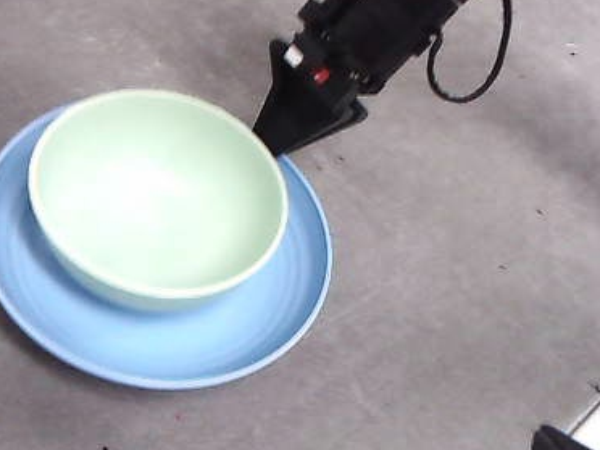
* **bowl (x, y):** (x=157, y=195)
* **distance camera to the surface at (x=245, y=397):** 41.5 centimetres
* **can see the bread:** No
